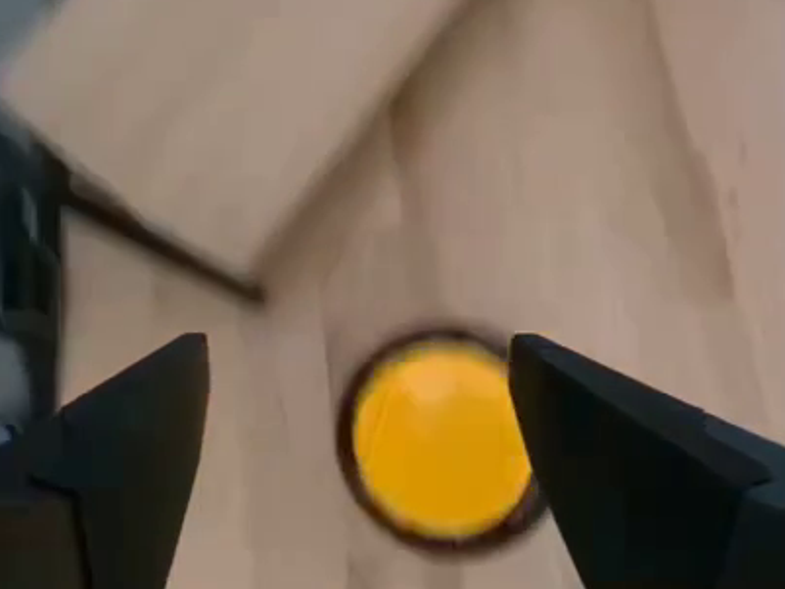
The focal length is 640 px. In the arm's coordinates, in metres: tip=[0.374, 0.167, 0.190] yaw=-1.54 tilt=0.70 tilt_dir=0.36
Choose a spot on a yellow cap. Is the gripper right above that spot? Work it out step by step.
Yellow cap: pixel (435, 437)
Where the gripper would land: (412, 387)
Gap right in the picture ~ 0.006 m
Gap up in the picture ~ -0.013 m
Picture right, in the arm's axes = (cos(yaw), sin(yaw)) = (cos(-1.54), sin(-1.54)) = (0.031, -1.000)
Picture up, in the arm's axes = (-sin(yaw), cos(yaw)) = (1.000, 0.031)
Move = gap right * picture right + gap up * picture up = 0.006 * (0.031, -1.000) + (-0.013) * (1.000, 0.031) = (-0.013, -0.006) m
Goal = tip + move = (0.374, 0.167) + (-0.013, -0.006) = (0.361, 0.161) m
Length of the move = sqrt((-0.013)**2 + (-0.006)**2) = 0.014 m
Lined up (within 0.02 m)? 0.014 < 0.02, so yes
